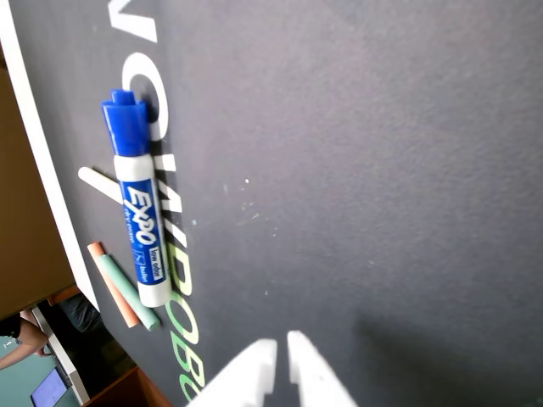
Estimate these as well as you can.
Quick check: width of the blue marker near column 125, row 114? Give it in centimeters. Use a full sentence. The true width of the blue marker near column 125, row 114 is 1.6 centimeters.
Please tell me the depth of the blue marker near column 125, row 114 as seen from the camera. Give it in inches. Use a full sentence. From the lens, the blue marker near column 125, row 114 is about 5.0 inches away.
